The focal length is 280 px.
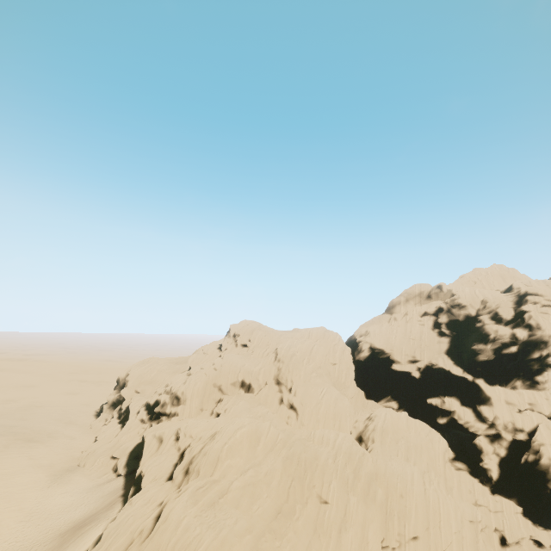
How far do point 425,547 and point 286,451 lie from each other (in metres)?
18.8

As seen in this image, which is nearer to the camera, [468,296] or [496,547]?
[496,547]

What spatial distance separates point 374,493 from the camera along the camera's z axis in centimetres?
3241

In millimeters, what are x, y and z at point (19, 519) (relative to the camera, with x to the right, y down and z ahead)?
(-30505, 29070, 32812)

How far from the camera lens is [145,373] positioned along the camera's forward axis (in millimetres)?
70688

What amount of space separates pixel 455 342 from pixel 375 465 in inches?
1229

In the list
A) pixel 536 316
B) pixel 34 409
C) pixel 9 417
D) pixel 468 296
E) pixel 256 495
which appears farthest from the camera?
pixel 34 409

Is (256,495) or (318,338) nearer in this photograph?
(256,495)

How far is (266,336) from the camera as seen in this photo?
206ft

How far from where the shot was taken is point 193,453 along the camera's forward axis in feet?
105

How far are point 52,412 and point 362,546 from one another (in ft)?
280

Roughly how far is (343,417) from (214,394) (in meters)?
22.4

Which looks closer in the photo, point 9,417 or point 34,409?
point 9,417

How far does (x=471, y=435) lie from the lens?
155 ft

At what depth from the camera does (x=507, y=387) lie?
151 feet

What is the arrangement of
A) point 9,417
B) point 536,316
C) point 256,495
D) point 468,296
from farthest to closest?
point 9,417
point 468,296
point 536,316
point 256,495

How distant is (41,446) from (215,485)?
45064mm

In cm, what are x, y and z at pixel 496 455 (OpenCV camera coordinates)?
(3321, 2700, 4144)

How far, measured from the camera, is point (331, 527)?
1126 inches

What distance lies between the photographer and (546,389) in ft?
142

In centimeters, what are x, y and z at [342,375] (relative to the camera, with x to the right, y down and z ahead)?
(1419, 2133, 5859)

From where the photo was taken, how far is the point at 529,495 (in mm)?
39469

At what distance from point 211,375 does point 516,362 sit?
170 feet
